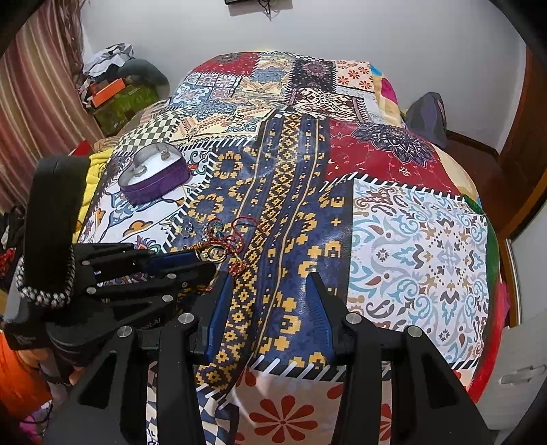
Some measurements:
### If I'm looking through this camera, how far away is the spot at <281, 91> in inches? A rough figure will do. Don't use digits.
twenty-one inches

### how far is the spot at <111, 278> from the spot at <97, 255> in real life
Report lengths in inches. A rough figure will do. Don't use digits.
one inch

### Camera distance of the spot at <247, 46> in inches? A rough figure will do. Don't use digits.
forty-two inches

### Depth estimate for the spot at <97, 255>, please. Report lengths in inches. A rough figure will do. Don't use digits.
five inches

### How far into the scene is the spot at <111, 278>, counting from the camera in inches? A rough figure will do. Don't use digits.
five inches

